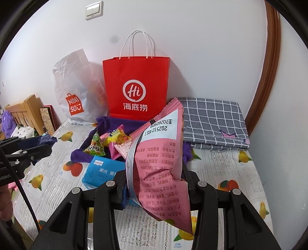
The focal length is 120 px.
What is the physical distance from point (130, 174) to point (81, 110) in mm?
467

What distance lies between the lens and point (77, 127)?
45.8 centimetres

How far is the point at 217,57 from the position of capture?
36.9 cm

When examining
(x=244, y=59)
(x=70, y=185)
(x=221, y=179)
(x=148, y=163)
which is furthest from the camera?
(x=244, y=59)

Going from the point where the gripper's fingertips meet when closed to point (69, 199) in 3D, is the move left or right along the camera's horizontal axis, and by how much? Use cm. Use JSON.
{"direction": "left", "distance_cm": 5.7}

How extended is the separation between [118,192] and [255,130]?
0.692 meters

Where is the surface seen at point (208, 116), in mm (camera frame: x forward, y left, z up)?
(463, -221, 59)

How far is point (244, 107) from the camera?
492 mm

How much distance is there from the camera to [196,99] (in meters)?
0.495

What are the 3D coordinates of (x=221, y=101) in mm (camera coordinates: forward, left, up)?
(480, -301, 138)

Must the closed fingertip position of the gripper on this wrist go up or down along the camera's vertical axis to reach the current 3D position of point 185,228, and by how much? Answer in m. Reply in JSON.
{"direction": "down", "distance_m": 0.025}

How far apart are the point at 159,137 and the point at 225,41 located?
513 millimetres

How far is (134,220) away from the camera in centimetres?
21.2

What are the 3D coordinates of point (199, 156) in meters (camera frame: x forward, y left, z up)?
(0.375, -0.145, -0.085)

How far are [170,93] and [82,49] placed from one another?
42.9 centimetres

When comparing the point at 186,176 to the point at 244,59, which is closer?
the point at 186,176

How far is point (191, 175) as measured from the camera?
0.085 m

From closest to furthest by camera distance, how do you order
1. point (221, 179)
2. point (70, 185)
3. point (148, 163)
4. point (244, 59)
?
point (148, 163)
point (70, 185)
point (221, 179)
point (244, 59)

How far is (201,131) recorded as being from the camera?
0.402 meters

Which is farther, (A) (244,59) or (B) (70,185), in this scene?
(A) (244,59)

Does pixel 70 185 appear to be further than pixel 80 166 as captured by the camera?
No

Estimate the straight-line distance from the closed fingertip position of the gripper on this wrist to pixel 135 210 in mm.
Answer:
192

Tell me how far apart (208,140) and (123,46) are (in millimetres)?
481

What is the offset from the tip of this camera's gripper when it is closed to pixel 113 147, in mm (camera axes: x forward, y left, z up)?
(208, 129, -13)

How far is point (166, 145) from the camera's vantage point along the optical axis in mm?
76

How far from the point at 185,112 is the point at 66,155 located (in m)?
0.494

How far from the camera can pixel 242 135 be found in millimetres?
401
